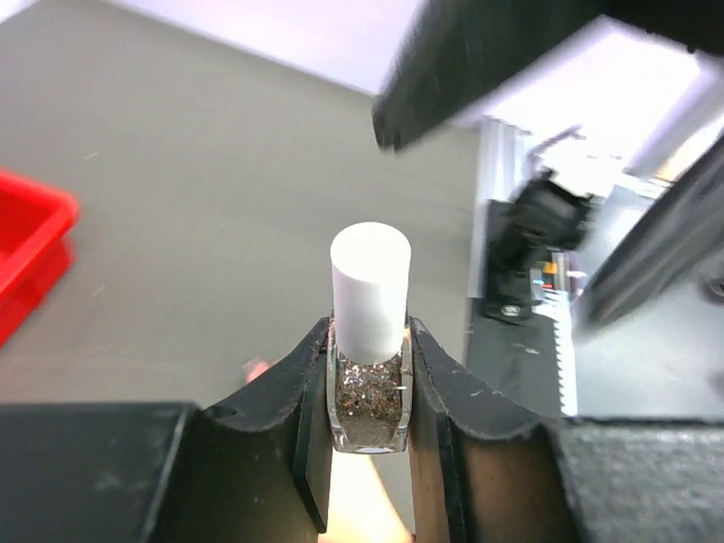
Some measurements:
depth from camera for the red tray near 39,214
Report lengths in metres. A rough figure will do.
0.38 metres
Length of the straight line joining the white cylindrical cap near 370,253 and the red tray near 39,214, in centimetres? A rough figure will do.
42 centimetres
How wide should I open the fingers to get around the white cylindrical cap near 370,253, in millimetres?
14 millimetres
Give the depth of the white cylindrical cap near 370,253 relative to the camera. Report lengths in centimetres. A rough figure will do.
8 centimetres
